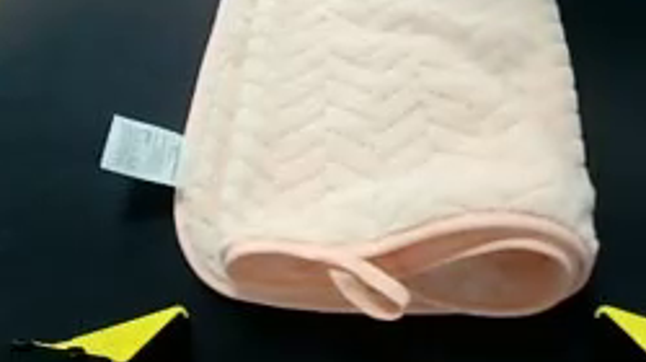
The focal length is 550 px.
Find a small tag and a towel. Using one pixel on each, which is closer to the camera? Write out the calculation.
Small tag: pixel (140, 153), depth ≈ 26.7 cm
Towel: pixel (381, 166), depth ≈ 24.0 cm
Compare the depths: 24.0 < 26.7
Answer: towel
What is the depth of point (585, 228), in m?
0.227
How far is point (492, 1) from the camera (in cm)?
31.2
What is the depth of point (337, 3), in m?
0.303
